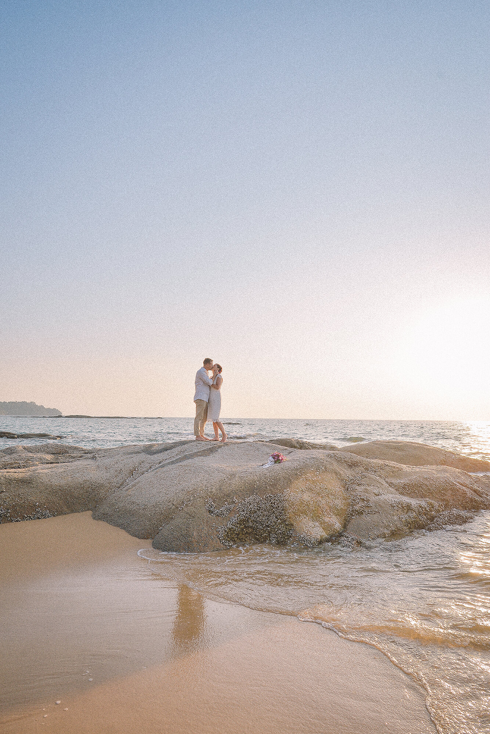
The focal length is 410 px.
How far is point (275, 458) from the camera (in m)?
5.652
